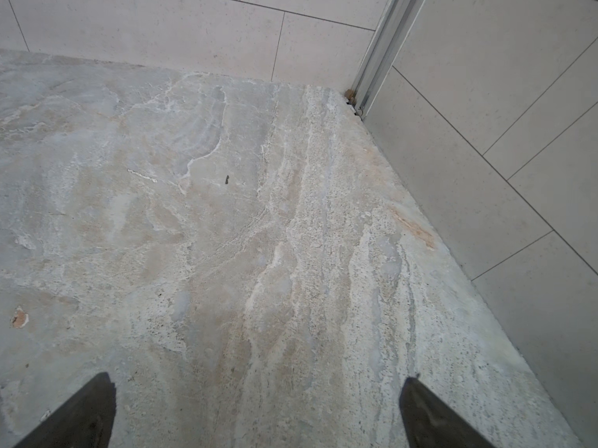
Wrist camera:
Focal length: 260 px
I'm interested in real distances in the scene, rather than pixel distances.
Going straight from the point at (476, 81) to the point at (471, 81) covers 5 mm.
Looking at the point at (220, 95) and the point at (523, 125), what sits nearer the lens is the point at (523, 125).
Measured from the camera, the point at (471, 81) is 314 mm away.
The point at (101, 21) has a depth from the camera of 274 mm.
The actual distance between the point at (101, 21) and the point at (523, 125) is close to 442 mm.
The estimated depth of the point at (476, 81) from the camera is 310 mm.
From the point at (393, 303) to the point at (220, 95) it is 291 mm.
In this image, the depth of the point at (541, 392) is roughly 205 mm.
